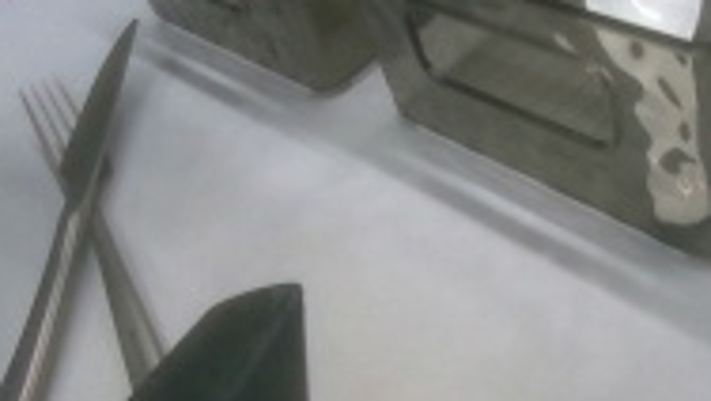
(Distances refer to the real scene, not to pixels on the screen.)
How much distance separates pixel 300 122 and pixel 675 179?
0.562 feet

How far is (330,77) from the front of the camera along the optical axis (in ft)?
1.143

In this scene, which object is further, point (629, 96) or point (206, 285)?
point (206, 285)

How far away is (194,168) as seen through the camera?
1.140 ft

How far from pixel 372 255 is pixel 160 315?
0.076m

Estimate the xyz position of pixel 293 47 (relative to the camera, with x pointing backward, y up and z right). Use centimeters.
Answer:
(-34.4, 6.0, -2.3)

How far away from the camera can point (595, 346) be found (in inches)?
8.76

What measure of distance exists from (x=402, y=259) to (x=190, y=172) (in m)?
0.113

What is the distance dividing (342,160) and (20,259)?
0.433 ft

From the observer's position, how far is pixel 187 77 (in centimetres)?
40.0

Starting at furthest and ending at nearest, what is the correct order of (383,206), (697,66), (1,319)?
1. (1,319)
2. (383,206)
3. (697,66)

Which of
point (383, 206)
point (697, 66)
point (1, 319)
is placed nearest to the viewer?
point (697, 66)

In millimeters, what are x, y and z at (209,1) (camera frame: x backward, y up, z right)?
(-374, 84, -60)

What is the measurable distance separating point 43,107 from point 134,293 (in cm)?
15.8

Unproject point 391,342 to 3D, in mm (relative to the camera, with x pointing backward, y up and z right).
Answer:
(-248, -43, 11)

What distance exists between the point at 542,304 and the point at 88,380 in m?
0.151

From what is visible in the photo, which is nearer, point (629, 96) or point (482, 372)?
point (629, 96)

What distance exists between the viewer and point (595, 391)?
0.212 metres

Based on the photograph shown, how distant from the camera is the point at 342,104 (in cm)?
34.6

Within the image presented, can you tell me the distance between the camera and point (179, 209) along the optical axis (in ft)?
1.083

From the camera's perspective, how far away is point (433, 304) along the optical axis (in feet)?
0.831

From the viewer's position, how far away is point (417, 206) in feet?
0.943

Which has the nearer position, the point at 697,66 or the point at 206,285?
the point at 697,66
